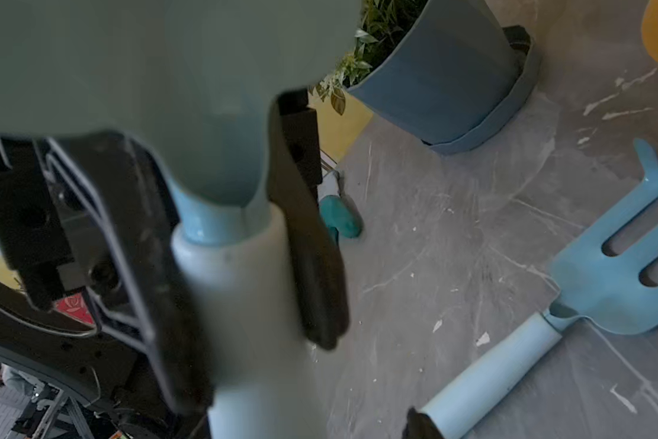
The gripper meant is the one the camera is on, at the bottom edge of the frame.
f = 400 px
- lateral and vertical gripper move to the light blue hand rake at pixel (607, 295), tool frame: 15.9 cm right and 4.9 cm down
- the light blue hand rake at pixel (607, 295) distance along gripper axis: 11.1 cm
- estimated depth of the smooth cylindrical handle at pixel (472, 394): 23.3 cm
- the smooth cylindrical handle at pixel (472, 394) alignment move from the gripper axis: 9.4 cm right and 10.8 cm down
